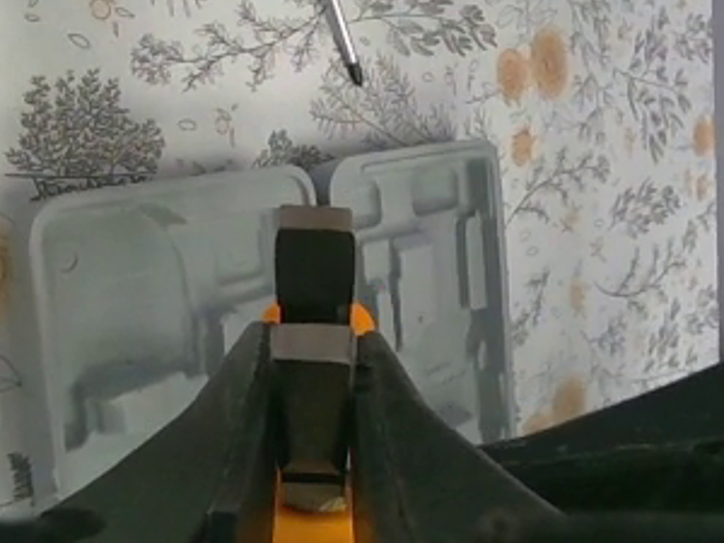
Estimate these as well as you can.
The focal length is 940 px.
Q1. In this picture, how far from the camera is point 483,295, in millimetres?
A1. Its depth is about 459 mm.

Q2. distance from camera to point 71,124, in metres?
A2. That's 0.301 m.

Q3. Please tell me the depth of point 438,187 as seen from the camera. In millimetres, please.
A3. About 444 mm from the camera.

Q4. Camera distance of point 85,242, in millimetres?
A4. 301 mm.

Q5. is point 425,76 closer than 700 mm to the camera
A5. yes

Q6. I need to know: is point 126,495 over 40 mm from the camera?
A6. yes

